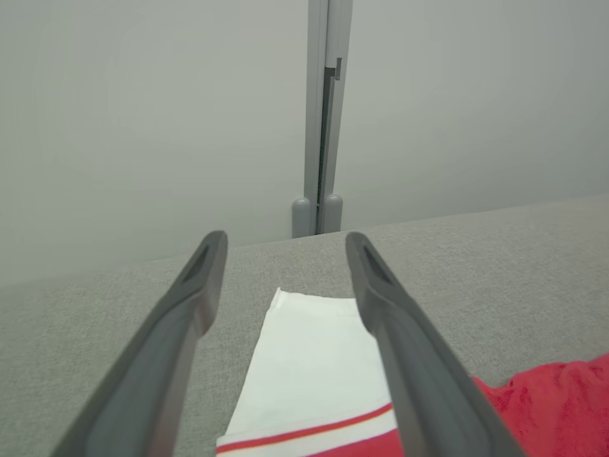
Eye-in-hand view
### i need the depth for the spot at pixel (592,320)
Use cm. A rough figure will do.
25 centimetres

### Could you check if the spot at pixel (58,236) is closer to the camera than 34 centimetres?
no

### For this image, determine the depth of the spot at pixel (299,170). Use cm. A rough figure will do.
61 centimetres

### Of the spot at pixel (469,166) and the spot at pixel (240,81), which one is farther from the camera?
the spot at pixel (469,166)

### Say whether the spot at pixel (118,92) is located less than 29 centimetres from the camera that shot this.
no

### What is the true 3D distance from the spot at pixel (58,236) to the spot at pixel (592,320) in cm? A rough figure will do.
79 centimetres

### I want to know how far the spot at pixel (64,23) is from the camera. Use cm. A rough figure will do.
39 centimetres

